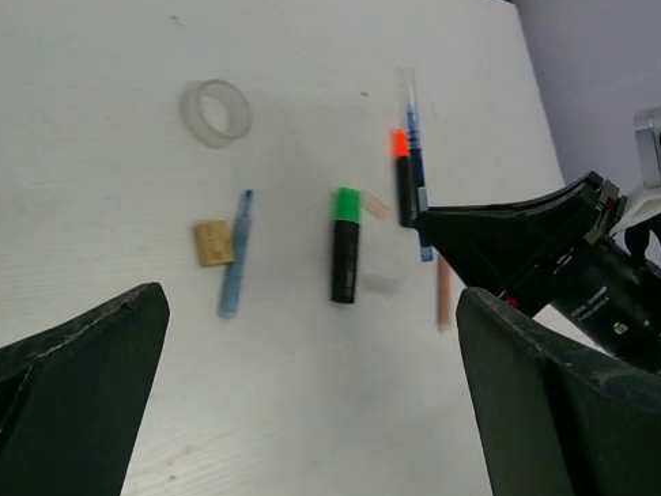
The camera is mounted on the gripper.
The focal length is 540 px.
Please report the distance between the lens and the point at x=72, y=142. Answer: 35.5 cm
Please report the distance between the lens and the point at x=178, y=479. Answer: 35.9 cm
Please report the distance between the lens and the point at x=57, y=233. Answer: 33.9 cm
